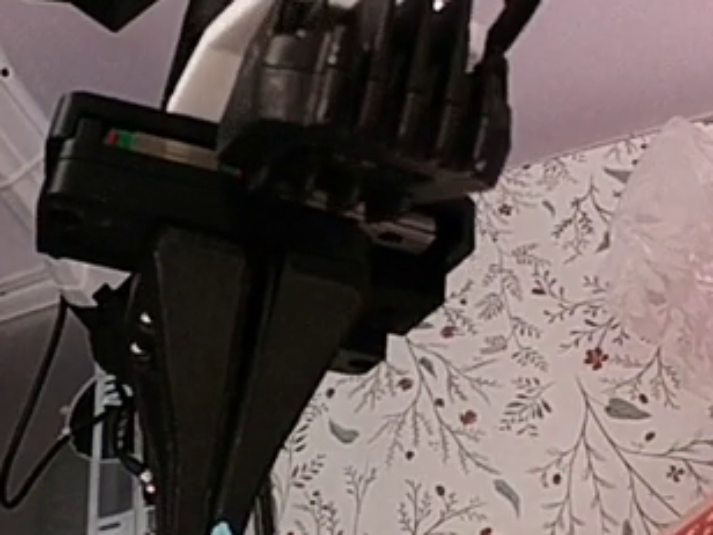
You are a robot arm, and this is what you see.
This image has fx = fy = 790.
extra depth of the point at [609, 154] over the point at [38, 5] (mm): 103
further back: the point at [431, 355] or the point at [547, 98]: point at [547, 98]
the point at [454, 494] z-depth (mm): 504
